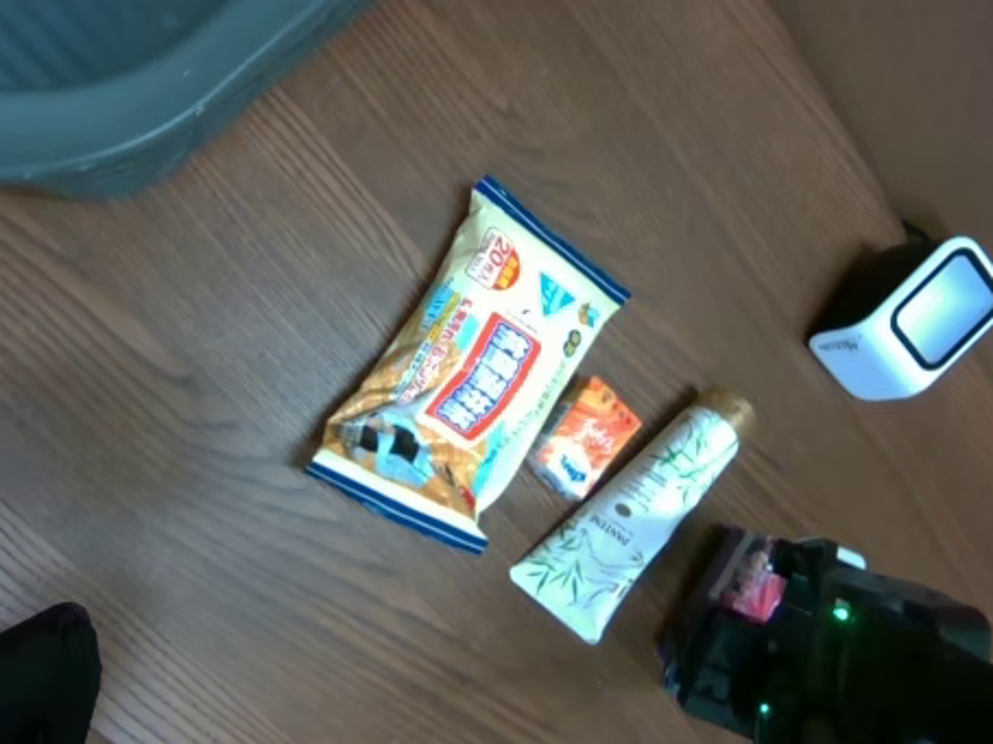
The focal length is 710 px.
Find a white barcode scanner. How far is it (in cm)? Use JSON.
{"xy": [917, 304], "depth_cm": 55.0}
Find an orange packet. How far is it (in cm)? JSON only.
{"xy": [592, 428], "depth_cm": 49.7}
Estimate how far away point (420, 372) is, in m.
0.439
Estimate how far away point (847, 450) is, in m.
0.630
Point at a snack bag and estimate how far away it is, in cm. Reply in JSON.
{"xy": [433, 433], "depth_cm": 46.3}
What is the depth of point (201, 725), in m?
0.433
